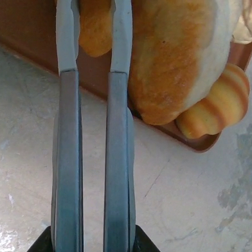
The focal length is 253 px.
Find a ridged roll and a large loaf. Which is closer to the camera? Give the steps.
Ridged roll: at (218, 103), depth: about 23.6 cm
Large loaf: at (173, 58), depth: about 18.1 cm
Depths: 18.1 < 23.6
Closer: large loaf
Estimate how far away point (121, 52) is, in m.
0.096
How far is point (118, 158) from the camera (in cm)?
8.7
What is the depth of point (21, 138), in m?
0.189
